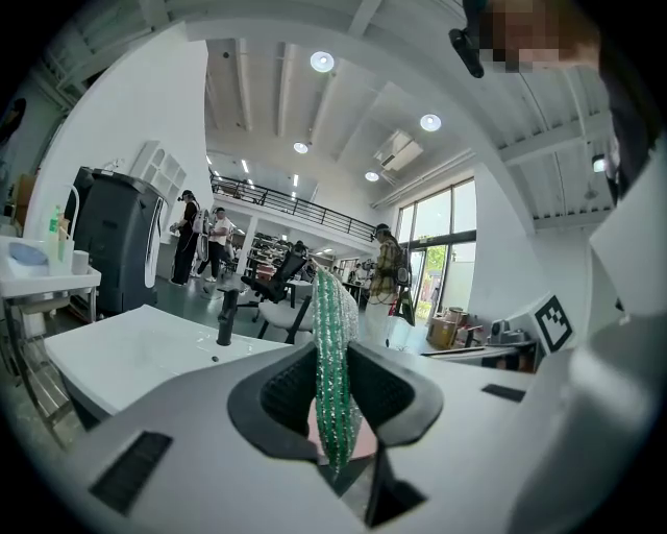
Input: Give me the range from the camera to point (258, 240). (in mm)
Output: 5392 millimetres from the camera.
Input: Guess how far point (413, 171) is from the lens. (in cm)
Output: Looks like 460.9 centimetres.
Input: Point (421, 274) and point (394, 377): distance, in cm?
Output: Just about 505.6 centimetres.
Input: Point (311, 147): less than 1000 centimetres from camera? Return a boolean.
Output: true
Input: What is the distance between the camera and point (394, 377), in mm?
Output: Maybe 60 millimetres.
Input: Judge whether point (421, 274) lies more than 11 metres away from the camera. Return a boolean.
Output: false
